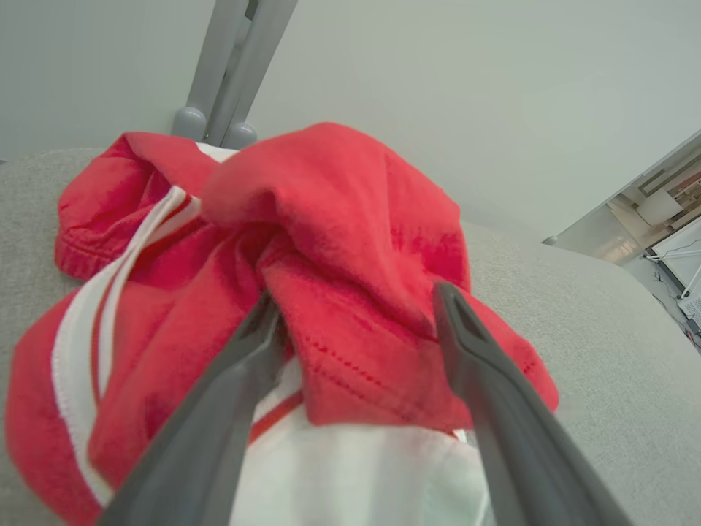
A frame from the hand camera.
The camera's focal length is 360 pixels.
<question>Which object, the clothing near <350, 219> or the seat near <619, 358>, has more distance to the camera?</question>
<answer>The seat.</answer>
